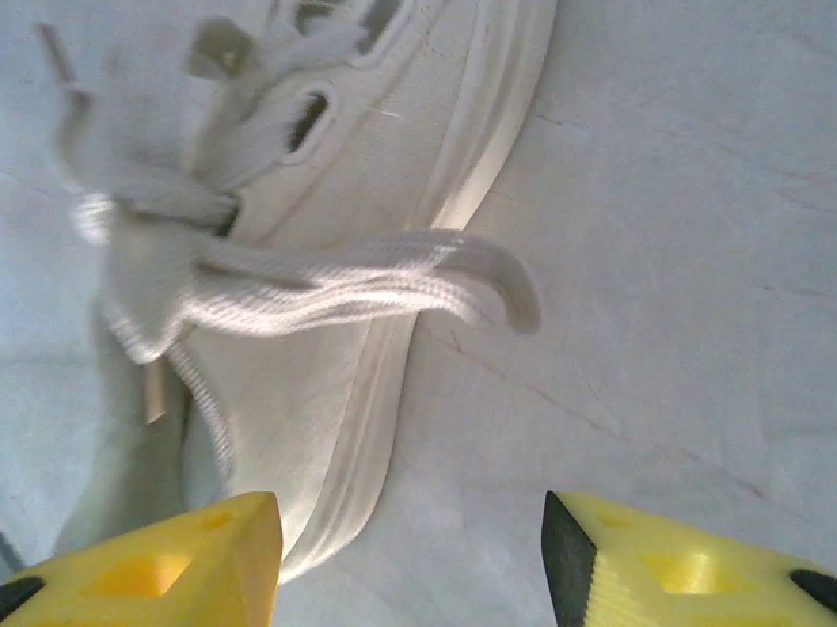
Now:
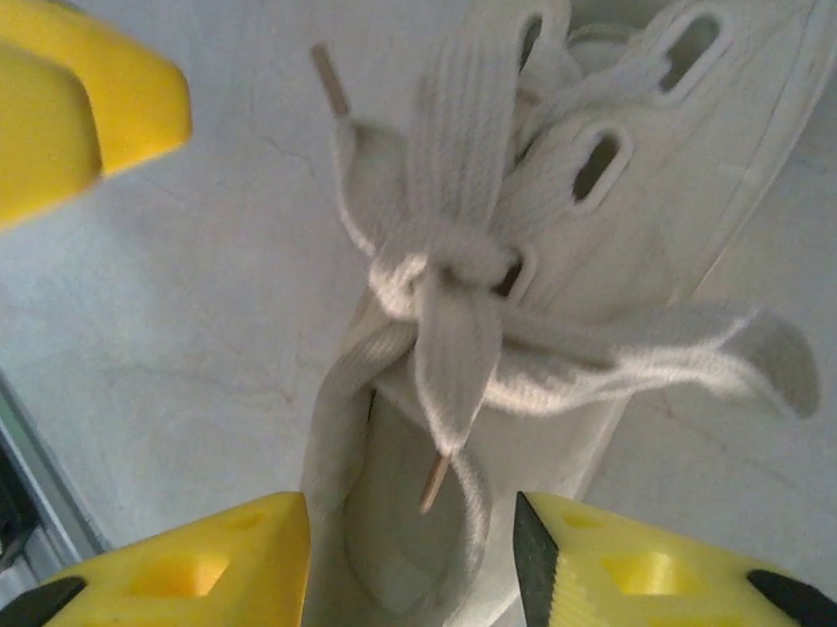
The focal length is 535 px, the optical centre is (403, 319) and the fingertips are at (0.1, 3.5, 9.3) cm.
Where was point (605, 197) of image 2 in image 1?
[317, 146]
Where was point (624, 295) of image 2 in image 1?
[339, 228]
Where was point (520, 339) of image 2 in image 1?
[217, 265]
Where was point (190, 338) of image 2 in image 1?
[64, 323]
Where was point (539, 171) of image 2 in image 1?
[255, 127]
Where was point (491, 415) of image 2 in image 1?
[208, 335]
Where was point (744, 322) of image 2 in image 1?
[449, 249]
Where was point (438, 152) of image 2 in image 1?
[123, 108]
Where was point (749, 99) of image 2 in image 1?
[440, 57]
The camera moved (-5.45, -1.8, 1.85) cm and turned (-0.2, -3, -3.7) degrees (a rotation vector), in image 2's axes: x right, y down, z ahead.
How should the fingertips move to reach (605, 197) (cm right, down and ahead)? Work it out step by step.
Match in image 1: (317, 146)
Lens distortion: small
With the camera's turn undone = (317, 146) rotated by (0.2, 3, 3.7) degrees = (357, 141)
Shift in x = 357 − 605 = -248 px
Pixels from centre = 357 − 403 = -46 px
Depth = (focal length × move right − pixels from centre × move ahead) ÷ shift = (535 × (-5.45) − (-46) × 1.85) ÷ (-248) = (-2915.75 − (-85.1)) ÷ (-248) = -2830.65 ÷ (-248) = 11.4 cm
Right of the camera = (x − centre x) × depth ÷ focal length = (605 − 403) × 11.4 ÷ 535 = 4.3 cm
Down from the camera = (y − centre y) × depth ÷ focal length = (197 − 319) × 11.4 ÷ 535 = -2.6 cm
Offset = (right, down, depth) − fingertips = (4.3, -2.6, 11.4) − (0.1, 3.5, 9.3) = (4.2, -6.1, 2.1) cm
Would the fingertips close on that exact spot? no
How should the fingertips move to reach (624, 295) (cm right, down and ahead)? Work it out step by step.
Match in image 1: (339, 228)
Lens distortion: small
With the camera's turn undone = (339, 228) rotated by (0.2, 3, 3.7) degrees = (373, 223)
Shift in x = 373 − 624 = -251 px
Pixels from centre = 373 − 403 = -30 px
Depth = (focal length × move right − pixels from centre × move ahead) ÷ shift = (535 × (-5.45) − (-30) × 1.85) ÷ (-251) = (-2915.75 − (-55.5)) ÷ (-251) = -2860.25 ÷ (-251) = 11.4 cm
Right of the camera = (x − centre x) × depth ÷ focal length = (624 − 403) × 11.4 ÷ 535 = 4.7 cm
Down from the camera = (y − centre y) × depth ÷ focal length = (295 − 319) × 11.4 ÷ 535 = -0.5 cm
Offset = (right, down, depth) − fingertips = (4.7, -0.5, 11.4) − (0.1, 3.5, 9.3) = (4.6, -4.0, 2.1) cm
Would the fingertips close on that exact spot? no
